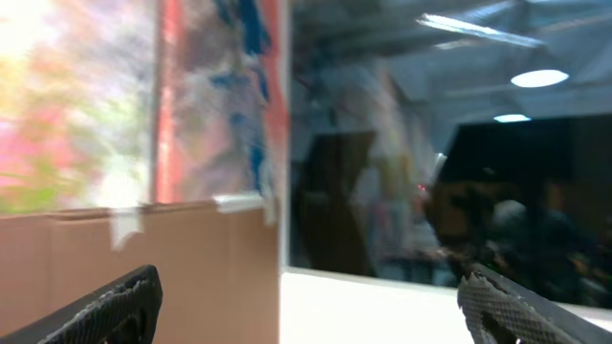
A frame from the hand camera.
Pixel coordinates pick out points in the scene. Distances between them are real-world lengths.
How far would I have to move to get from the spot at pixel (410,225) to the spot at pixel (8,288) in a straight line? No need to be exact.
Approx. 798 mm
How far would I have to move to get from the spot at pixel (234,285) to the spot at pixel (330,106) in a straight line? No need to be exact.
Approx. 575 mm
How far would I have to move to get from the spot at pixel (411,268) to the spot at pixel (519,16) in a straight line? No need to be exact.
Approx. 679 mm
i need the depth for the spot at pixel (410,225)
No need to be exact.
Approx. 835 mm
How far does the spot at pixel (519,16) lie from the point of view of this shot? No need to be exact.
Approx. 735 mm
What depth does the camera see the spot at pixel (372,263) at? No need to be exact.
Approx. 881 mm
